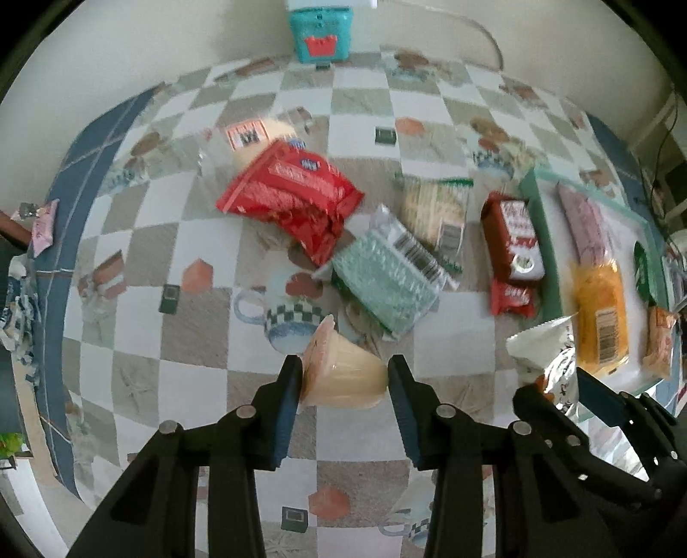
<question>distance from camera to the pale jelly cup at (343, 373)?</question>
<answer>10.1 cm</answer>
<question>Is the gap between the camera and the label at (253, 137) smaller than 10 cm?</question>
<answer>no</answer>
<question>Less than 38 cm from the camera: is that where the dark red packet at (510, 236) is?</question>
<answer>yes</answer>
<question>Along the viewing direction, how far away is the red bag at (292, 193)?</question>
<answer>16.1 cm</answer>
